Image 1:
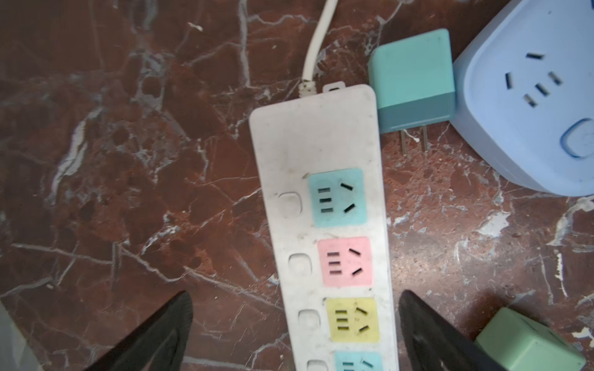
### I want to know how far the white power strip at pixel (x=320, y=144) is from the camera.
13.0 centimetres.

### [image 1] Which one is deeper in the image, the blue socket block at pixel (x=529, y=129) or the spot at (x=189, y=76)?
The spot at (x=189, y=76).

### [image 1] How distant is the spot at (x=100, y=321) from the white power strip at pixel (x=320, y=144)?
32.1 centimetres.

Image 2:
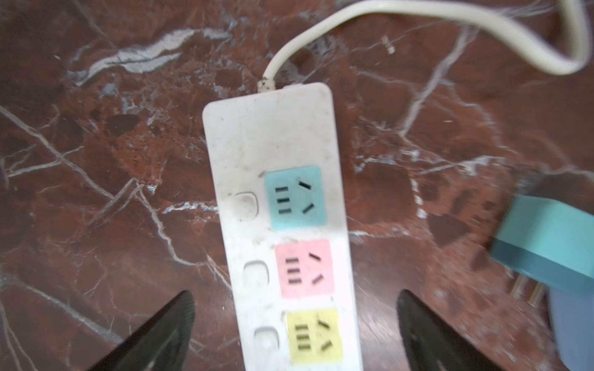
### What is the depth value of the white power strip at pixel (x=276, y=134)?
12.3 centimetres.

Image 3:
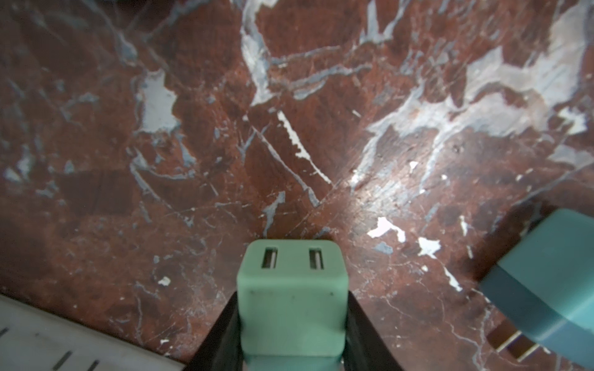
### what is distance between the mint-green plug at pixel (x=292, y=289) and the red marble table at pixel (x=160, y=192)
6.6 centimetres.

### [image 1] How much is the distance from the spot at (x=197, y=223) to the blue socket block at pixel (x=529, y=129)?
23.5 centimetres.

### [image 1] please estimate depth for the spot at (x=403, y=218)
15.8 centimetres.

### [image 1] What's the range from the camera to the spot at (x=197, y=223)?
19.2 centimetres.

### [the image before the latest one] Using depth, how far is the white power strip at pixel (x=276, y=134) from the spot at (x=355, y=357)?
13.9 centimetres.

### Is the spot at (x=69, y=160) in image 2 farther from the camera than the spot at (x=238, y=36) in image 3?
Yes.

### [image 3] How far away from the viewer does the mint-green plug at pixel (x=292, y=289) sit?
7.0 centimetres.

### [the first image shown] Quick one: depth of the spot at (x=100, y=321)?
24.3 centimetres.

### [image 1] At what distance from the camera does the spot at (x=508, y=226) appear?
14.6 centimetres.

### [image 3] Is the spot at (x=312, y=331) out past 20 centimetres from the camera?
No.

